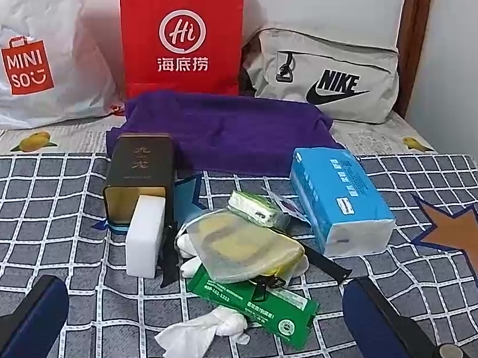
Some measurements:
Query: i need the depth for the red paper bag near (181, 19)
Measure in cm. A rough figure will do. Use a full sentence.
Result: The depth of the red paper bag near (181, 19) is 59 centimeters.
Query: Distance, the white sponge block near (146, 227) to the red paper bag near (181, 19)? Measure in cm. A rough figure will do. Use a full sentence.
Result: Measured point to point, the white sponge block near (146, 227) and the red paper bag near (181, 19) are 42 centimeters apart.
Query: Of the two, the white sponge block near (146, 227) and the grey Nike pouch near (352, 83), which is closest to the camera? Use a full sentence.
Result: Out of the white sponge block near (146, 227) and the grey Nike pouch near (352, 83), closest to the camera is the white sponge block.
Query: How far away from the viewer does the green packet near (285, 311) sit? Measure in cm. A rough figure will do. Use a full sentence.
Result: The green packet near (285, 311) appears at a camera distance of 32 centimeters.
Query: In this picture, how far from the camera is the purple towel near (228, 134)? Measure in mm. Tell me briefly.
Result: The purple towel near (228, 134) sits 602 millimeters from the camera.
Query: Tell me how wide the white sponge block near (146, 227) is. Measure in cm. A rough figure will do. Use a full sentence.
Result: The width of the white sponge block near (146, 227) is 3 centimeters.
